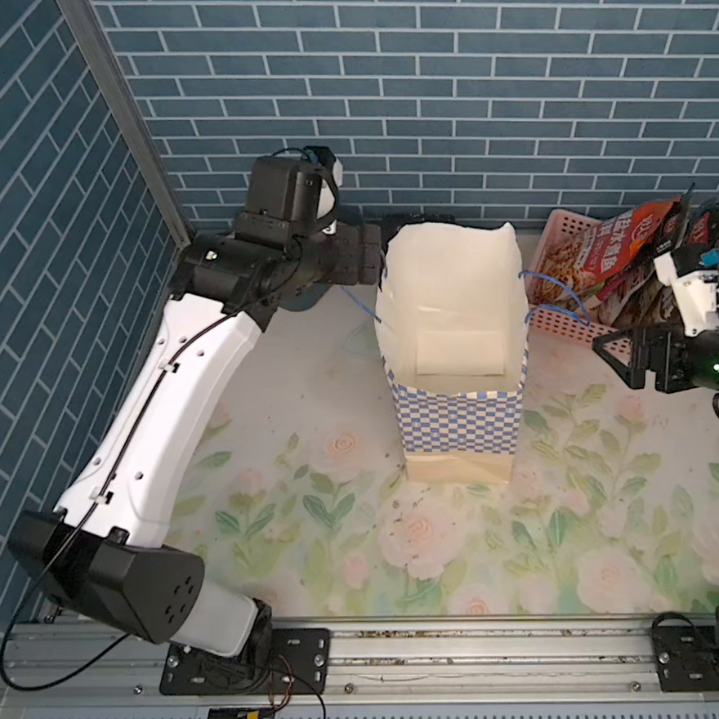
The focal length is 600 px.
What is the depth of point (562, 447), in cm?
94.4
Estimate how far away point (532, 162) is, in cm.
114.3
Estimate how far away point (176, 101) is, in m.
1.038
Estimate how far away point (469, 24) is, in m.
0.938
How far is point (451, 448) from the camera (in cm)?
81.9
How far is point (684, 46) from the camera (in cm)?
96.9
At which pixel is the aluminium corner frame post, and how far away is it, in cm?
(87, 25), 90.7 cm
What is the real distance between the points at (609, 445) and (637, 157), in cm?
54.1
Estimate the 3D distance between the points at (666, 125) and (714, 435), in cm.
54.3
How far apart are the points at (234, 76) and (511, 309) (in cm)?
60.7
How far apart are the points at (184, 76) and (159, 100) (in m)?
0.072
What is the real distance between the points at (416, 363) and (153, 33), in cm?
67.6
